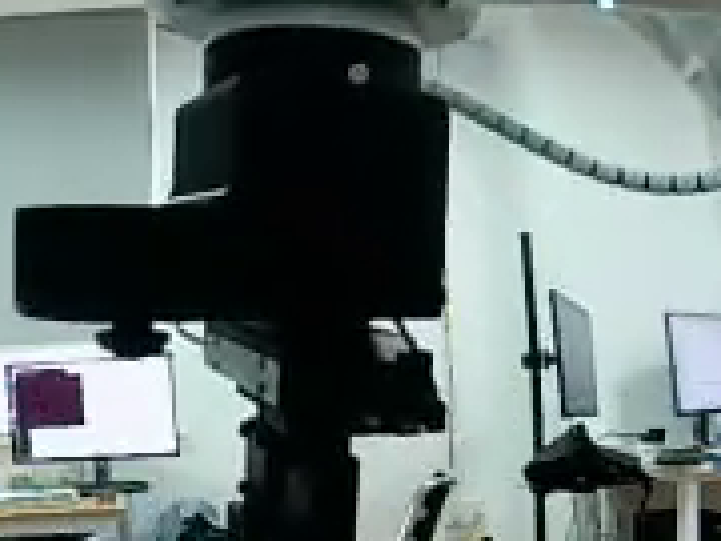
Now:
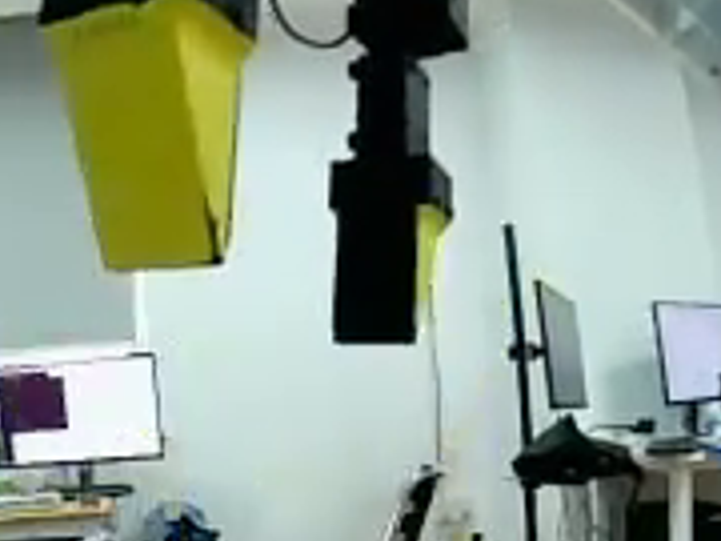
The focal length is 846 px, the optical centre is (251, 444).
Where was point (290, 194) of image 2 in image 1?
hidden
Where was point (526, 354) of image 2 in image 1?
[539, 362]
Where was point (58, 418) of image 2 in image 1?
[74, 414]
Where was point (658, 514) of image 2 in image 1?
[666, 523]
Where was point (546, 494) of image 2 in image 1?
[556, 501]
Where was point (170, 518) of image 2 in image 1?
[185, 516]
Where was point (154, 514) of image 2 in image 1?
[169, 512]
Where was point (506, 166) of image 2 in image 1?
[525, 176]
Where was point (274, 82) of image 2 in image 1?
hidden
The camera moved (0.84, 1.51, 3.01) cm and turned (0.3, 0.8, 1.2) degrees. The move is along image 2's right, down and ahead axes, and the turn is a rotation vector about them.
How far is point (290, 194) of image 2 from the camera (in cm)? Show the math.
In image 1: hidden, so can't triangulate
Depth by eye: about 294.5 cm
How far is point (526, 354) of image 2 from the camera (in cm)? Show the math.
In image 1: (539, 362)
Lens distortion: too large to triangulate
Depth by eye: about 240.0 cm
